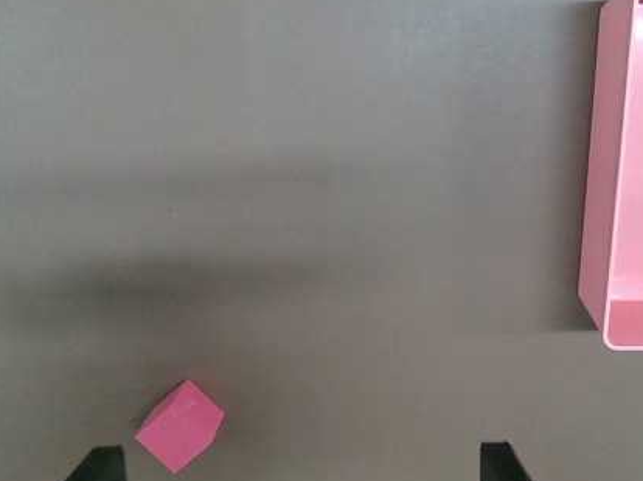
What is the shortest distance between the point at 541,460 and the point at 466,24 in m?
0.49

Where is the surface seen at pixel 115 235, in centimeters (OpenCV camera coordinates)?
(-22.1, -0.6, 65.6)

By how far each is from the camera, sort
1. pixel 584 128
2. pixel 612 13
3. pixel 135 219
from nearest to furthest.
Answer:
1. pixel 612 13
2. pixel 584 128
3. pixel 135 219

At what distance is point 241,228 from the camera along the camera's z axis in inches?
25.30

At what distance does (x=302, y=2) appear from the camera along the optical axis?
578 millimetres

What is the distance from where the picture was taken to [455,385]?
2.197 feet

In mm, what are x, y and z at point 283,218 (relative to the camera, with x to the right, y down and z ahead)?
(-40, -24, 636)

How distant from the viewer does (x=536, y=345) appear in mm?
649

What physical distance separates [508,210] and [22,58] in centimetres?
51.9

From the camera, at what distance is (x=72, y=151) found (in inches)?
25.00

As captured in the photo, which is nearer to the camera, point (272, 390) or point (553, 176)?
point (553, 176)

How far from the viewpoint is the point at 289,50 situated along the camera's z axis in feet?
1.94

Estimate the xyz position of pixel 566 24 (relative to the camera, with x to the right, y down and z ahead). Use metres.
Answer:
(0.234, -0.207, 0.561)

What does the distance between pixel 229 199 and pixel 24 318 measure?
0.28 m

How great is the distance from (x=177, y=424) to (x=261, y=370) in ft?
0.35

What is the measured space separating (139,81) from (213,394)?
0.35 m

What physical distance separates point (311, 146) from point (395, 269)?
0.16 meters

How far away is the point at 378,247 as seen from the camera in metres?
0.64

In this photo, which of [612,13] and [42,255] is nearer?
[612,13]

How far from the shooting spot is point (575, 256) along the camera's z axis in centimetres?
62.0

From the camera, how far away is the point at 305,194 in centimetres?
62.7

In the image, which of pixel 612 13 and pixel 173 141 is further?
pixel 173 141

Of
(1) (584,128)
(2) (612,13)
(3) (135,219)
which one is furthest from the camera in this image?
(3) (135,219)
